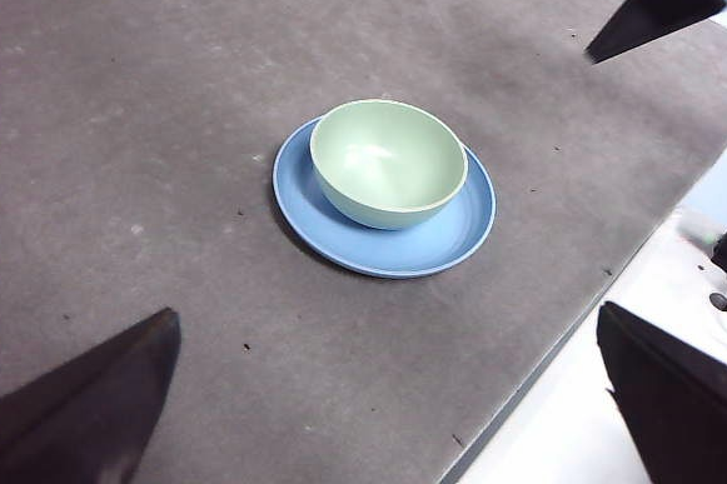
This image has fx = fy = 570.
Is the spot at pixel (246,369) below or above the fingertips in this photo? The spot at pixel (246,369) appears below the fingertips in the photo.
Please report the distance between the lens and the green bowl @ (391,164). 54.1 cm, roughly.
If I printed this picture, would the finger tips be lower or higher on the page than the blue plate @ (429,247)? The finger tips are lower in the picture.
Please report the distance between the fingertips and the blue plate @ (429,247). Close to 36.6 cm.
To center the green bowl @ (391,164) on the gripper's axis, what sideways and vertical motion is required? Shift 0.1 cm to the left and 10.0 cm down.
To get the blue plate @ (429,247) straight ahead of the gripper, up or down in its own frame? The gripper should go down.
